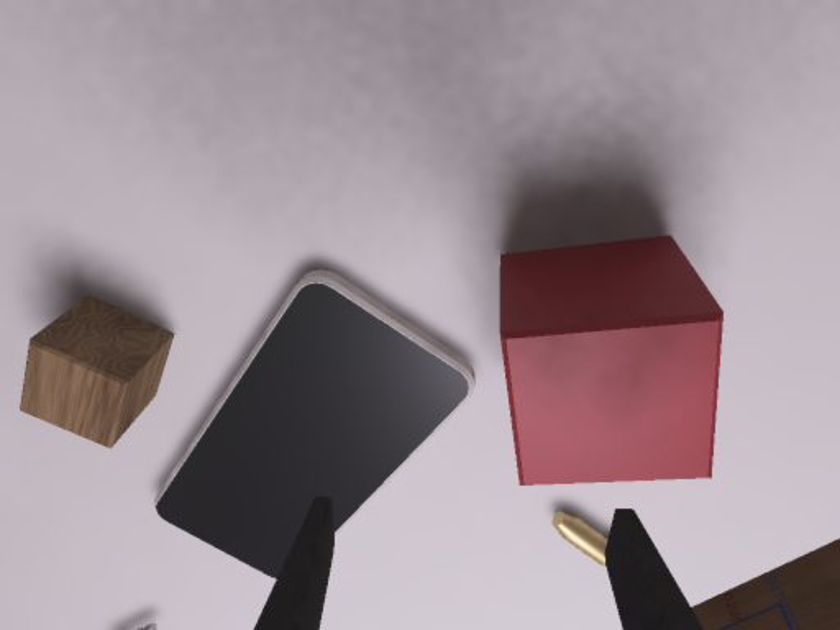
<question>displacement to the plug, fingertip origin, gripper axes
Use inches. Round it. Reply in plain English.</question>
<answer>2 inches right, 3 inches down and 3 inches forward to reach the plug.</answer>
<question>How far forward, along the gripper's axis, is the phone from the tips of the jaws (inches)? Round it. Tell me briefly.</question>
<answer>Approx. 3 inches.</answer>
<question>Teleop check — nudging the hand 1 inch forward, would it still be short of the cube at (94, 369)?</question>
<answer>yes</answer>
<question>wrist cam: the cube at (609, 363) above or below the jaws' center line, how far
Use inches. Round it. Tell me briefly.</question>
<answer>1 inch up.</answer>
<question>Where's pixel (822, 161) relative to you, gripper frame, all three ways (inches)? Round it. Answer in a sentence.</question>
<answer>You'd move 4 inches right, 2 inches up and 3 inches forward.</answer>
<question>Estimate the distance from the camera to the cube at (609, 363). Use inches. Round it. Answer in a sentence.</question>
<answer>I'd estimate 6 inches.</answer>
<question>Does pixel (589, 191) lie closer than 7.2 inches to the tips of the claw?</question>
<answer>yes</answer>
